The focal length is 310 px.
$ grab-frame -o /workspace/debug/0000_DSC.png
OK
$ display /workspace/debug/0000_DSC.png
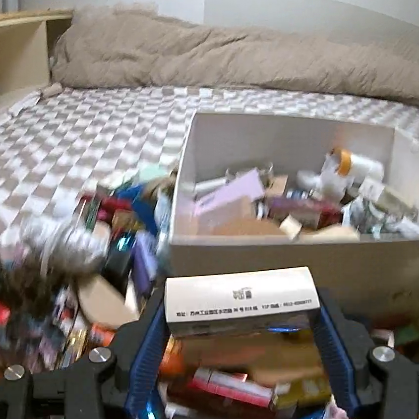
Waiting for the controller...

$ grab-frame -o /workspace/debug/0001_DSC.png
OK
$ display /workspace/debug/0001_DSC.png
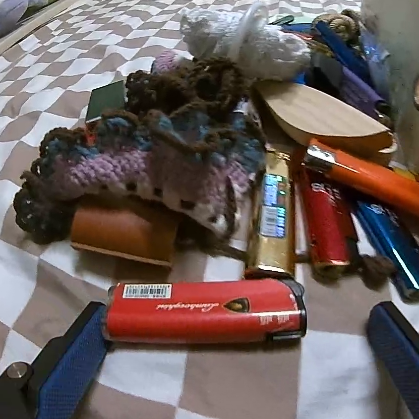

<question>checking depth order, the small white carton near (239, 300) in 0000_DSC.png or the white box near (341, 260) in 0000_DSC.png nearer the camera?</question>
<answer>the small white carton</answer>
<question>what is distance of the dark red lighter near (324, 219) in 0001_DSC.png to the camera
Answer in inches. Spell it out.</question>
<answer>five inches</answer>
